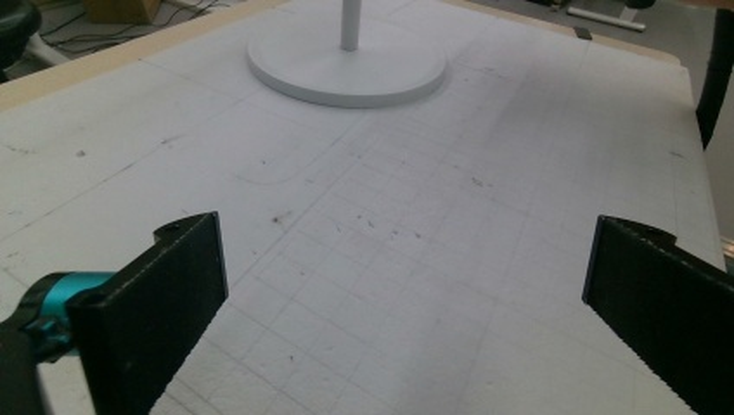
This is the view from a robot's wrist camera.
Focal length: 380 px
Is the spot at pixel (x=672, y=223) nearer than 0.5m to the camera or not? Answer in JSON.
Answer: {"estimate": true}
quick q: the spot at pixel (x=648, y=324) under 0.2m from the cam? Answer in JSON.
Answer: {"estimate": true}
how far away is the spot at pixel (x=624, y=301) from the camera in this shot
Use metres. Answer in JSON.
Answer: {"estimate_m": 0.079}
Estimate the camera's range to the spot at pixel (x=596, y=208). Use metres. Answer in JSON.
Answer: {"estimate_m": 0.273}
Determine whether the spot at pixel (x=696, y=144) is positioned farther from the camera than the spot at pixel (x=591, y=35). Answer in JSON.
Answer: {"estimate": false}
